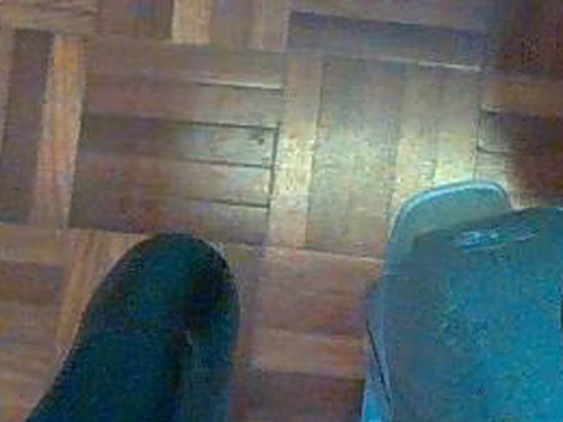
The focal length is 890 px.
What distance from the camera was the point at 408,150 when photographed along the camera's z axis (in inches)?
21.79

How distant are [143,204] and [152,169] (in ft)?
0.075

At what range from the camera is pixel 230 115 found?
22.24 inches

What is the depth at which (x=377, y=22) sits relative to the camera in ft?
1.842

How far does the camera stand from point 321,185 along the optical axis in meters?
0.557

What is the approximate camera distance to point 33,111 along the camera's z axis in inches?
22.69

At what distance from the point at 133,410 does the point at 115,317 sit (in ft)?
0.049

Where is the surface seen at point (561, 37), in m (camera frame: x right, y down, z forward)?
(0.178, -0.110, 0.550)

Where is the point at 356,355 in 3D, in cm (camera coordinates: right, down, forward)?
(4.7, 9.1, 54.5)

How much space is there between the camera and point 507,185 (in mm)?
547

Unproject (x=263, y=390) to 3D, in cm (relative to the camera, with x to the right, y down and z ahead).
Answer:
(-1.1, 11.3, 54.9)

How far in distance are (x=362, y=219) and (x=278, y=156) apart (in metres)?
0.067

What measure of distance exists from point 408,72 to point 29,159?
9.77 inches

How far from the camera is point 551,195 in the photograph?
0.543m

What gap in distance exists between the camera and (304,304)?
55.1 centimetres

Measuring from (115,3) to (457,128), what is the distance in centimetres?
23.4

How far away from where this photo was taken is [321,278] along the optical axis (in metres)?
0.552

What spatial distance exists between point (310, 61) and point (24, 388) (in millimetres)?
275
